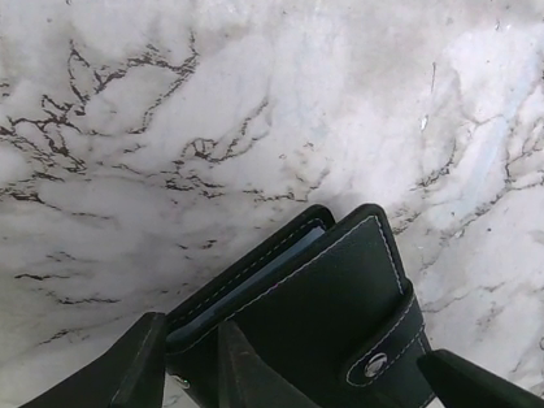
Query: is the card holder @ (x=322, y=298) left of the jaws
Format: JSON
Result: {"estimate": false}
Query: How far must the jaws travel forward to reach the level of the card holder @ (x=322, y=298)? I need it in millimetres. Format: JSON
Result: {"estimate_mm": 12}
